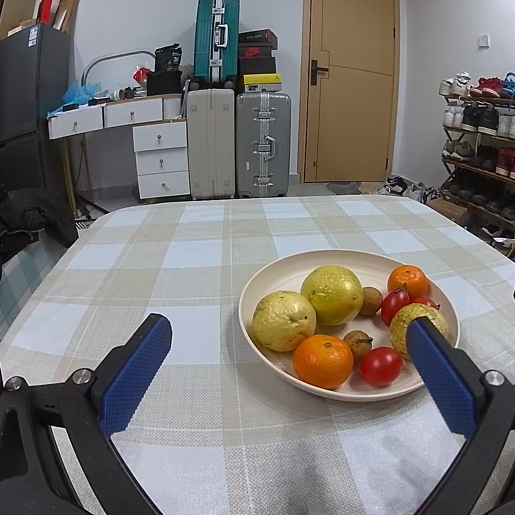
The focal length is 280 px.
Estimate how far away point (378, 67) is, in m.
2.36
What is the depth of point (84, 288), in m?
0.31
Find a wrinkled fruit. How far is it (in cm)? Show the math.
Pixel: (373, 298)
Edges: (369, 316), (373, 287)
Span in the image = sqrt((373 - 369)^2 + (316 - 287)^2) = 29 px
Real span ≈ 3.2 cm
Depth = focal length * real span / span in the image = 280 * 3.2 / 29 = 30.9 cm
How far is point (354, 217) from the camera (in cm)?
58.6
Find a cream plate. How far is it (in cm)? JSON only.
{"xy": [284, 275], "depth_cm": 34.9}
